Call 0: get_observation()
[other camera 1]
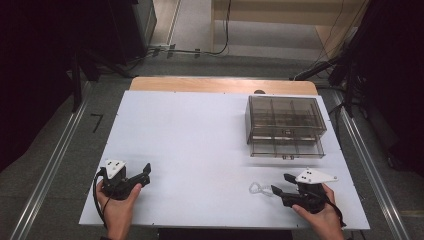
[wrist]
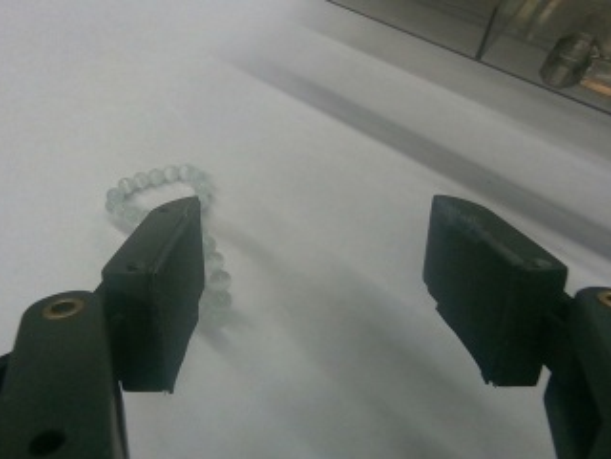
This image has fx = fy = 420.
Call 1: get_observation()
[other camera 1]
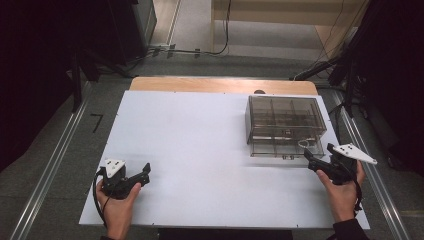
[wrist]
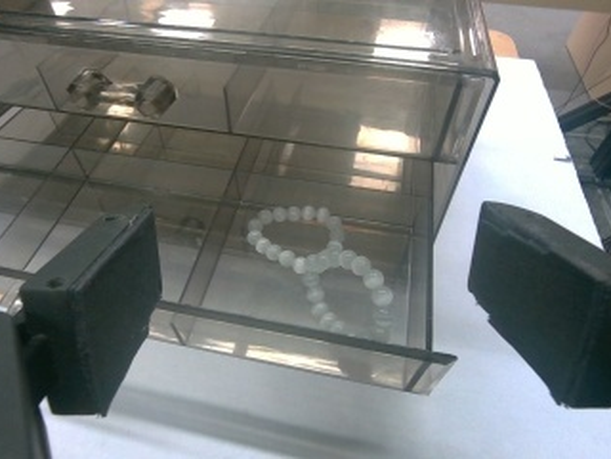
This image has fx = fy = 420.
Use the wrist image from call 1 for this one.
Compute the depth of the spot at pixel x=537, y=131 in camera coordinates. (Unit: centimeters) Somewhere near 28.4 cm.
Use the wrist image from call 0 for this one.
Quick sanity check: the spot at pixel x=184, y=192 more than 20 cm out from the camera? Nope
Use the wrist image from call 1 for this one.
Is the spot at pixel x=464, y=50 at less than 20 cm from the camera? Yep
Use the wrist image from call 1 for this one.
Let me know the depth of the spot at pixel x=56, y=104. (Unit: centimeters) Depth: 15.4 cm.
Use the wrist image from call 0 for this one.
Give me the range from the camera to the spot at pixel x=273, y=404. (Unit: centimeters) 11.8 cm or so.
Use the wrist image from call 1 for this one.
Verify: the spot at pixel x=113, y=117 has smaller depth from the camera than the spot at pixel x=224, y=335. Nope
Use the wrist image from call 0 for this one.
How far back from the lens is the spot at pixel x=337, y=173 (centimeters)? The depth is 15.5 cm.
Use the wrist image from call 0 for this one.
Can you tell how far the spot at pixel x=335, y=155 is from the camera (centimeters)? The camera is 15.9 cm from the spot at pixel x=335, y=155.
